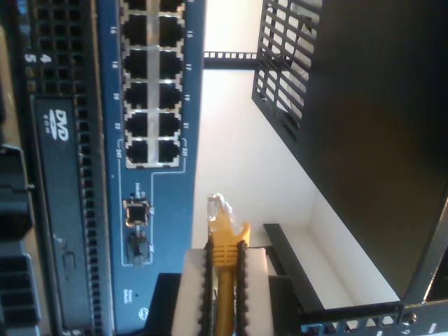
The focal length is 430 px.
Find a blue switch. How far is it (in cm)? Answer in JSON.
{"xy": [168, 210], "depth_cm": 22.9}
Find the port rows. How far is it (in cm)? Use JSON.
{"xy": [150, 105], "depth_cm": 19.8}
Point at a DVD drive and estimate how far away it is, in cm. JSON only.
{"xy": [60, 120], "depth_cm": 17.9}
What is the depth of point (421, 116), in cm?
28.1
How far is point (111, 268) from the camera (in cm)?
23.6
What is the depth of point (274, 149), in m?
2.987
